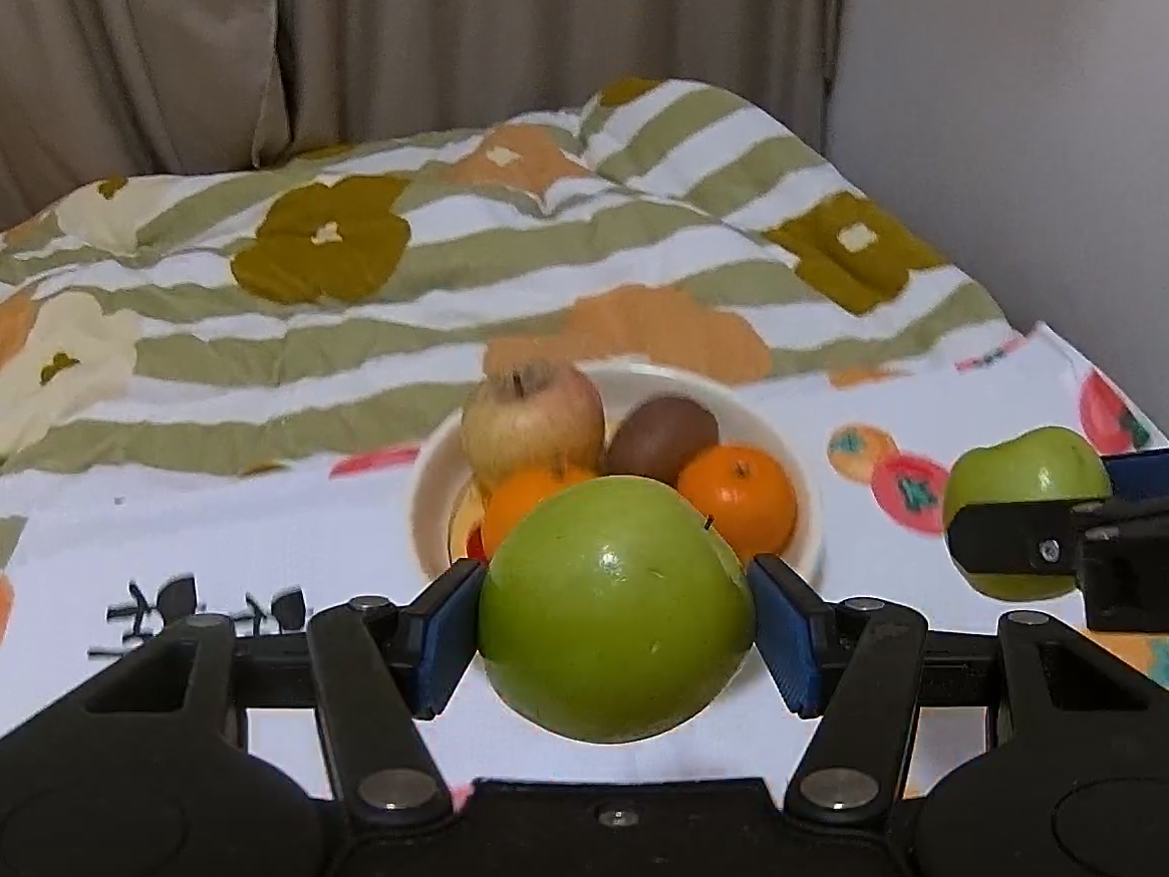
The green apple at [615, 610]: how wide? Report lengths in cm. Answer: ~4.9 cm
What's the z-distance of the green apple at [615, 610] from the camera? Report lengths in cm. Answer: ~11.9 cm
